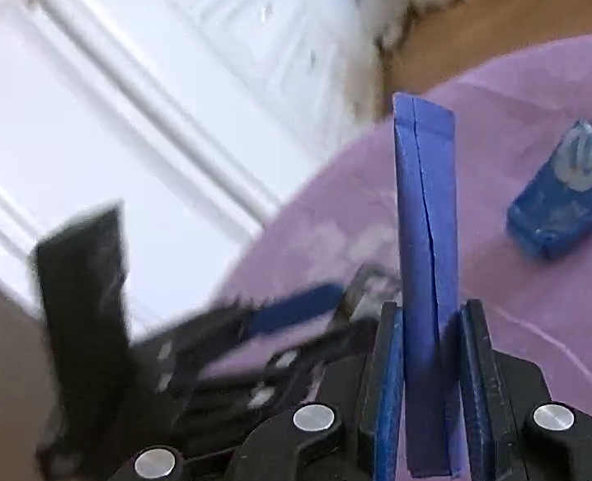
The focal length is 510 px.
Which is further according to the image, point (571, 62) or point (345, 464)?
point (571, 62)

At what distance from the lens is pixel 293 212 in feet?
1.774

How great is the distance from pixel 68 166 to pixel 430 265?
65.8 cm

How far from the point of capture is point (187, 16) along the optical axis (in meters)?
1.104

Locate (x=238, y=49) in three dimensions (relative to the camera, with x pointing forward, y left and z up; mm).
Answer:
(1227, 161, 474)

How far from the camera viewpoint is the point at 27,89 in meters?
0.664

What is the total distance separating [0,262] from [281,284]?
0.336m

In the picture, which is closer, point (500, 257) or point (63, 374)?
point (63, 374)

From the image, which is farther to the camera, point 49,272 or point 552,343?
point 552,343

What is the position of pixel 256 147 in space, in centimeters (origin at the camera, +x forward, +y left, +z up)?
(105.9, 8.7, 19.2)

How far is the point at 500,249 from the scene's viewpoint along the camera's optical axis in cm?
29.0

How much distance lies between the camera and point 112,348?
0.214m

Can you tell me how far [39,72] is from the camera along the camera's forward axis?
69.5 cm

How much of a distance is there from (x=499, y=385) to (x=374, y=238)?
31.6 cm

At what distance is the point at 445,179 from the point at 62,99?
0.733m

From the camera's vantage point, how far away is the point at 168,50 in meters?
0.973

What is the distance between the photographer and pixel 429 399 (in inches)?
4.46

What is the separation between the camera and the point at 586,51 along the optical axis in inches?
12.74

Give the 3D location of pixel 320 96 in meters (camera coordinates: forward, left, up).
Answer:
(1.498, -0.065, 0.430)

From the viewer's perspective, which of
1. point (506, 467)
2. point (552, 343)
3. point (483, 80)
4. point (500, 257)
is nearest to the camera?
point (506, 467)

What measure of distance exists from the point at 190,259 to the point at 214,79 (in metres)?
0.465

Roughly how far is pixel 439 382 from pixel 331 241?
1.105ft

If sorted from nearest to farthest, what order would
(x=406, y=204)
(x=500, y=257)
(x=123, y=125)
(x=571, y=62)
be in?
(x=406, y=204) < (x=500, y=257) < (x=571, y=62) < (x=123, y=125)
